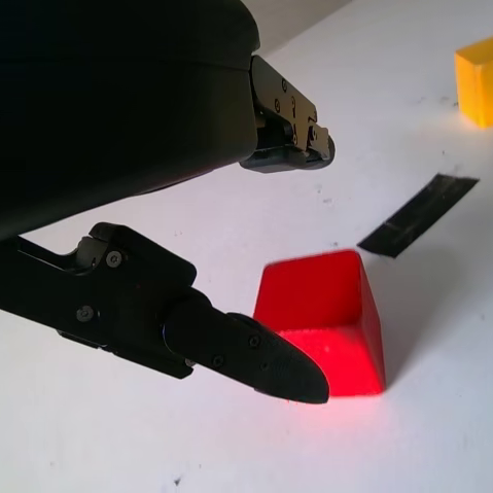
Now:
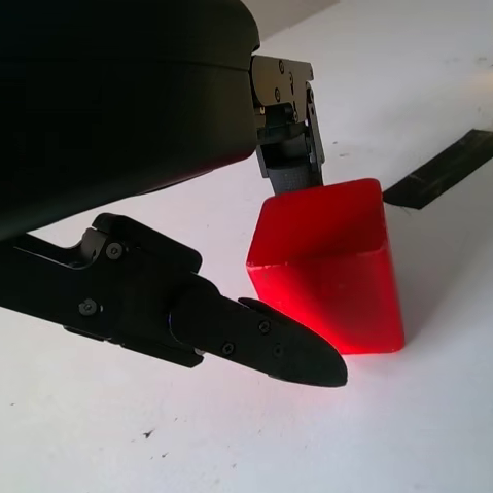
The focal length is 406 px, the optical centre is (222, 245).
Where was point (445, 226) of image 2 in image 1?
[415, 275]
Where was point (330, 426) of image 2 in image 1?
[327, 465]
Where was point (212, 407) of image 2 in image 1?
[228, 451]
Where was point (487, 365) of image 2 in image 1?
[451, 406]
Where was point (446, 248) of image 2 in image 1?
[417, 296]
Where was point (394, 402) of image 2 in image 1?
[378, 442]
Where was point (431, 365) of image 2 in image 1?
[406, 407]
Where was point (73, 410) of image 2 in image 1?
[107, 458]
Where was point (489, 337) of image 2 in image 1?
[452, 380]
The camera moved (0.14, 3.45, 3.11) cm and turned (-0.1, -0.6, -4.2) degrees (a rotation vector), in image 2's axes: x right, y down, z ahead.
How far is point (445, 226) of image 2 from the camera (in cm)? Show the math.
In image 1: (415, 275)
Lens distortion: small
Corrected for the turn = (415, 275) rotated by (0.1, 0.6, 4.2) degrees = (417, 289)
Shift in y = 289 − 226 = 63 px
Pixels from centre = 289 − 245 = 44 px
Depth = (focal length × move down − pixels from centre × move ahead) ÷ shift = (406 × 3.45 − 44 × 3.11) ÷ 63 = (1400.7 − 136.84) ÷ 63 = 1263.86 ÷ 63 = 20.1 cm
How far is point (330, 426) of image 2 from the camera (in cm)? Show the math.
In image 1: (327, 465)
Lens distortion: small
Corrected for the turn = (327, 465) rotated by (0.1, 0.6, 4.2) degrees = (315, 472)
Shift in y = 472 − 426 = 46 px
Pixels from centre = 472 − 245 = 227 px
Depth = (focal length × move down − pixels from centre × move ahead) ÷ shift = (406 × 3.45 − 227 × 3.11) ÷ 46 = (1400.7 − 705.97) ÷ 46 = 694.73 ÷ 46 = 15.1 cm
